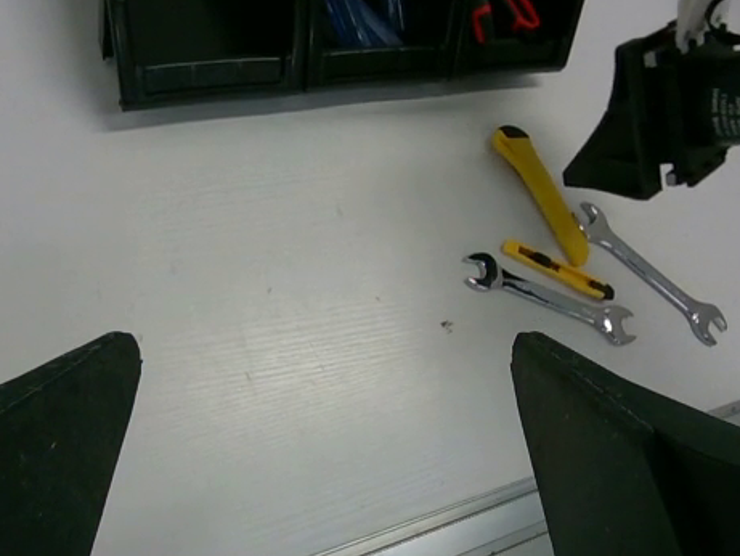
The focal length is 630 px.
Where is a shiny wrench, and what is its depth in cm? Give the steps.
Pixel: (646, 272)
Edge pixels: (581, 210), (711, 327)
Apparent span = sqrt((711 - 581)^2 + (327 - 210)^2) = 175 px
True span: about 15.3 cm
Depth = focal length * true span / apparent span = 630 * 15.3 / 175 = 55.1 cm
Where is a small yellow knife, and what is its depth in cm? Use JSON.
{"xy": [554, 269], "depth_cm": 48.7}
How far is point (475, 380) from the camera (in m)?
0.44
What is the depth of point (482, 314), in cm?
45.4
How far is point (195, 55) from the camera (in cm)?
42.8
